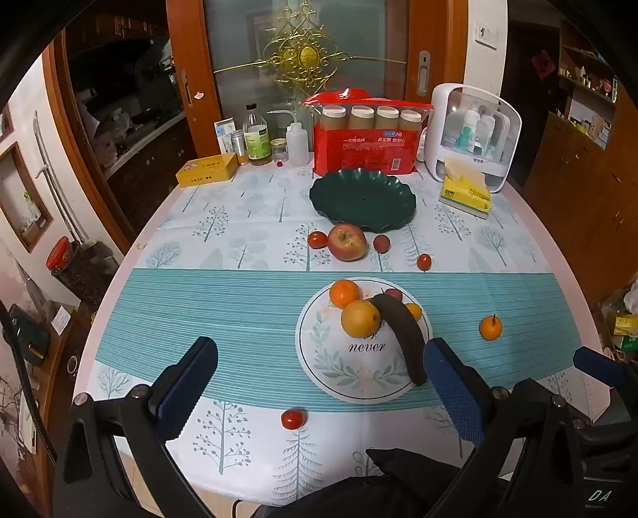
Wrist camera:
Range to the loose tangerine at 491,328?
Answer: It's roughly 30.4 centimeters from the lens.
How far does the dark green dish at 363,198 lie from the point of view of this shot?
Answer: It's 55.5 centimeters away.
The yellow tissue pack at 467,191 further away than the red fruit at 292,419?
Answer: Yes.
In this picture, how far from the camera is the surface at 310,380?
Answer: It's roughly 30.7 centimeters from the lens.
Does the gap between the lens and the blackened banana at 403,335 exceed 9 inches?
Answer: Yes.
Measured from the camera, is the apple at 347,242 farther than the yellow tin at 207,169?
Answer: No.
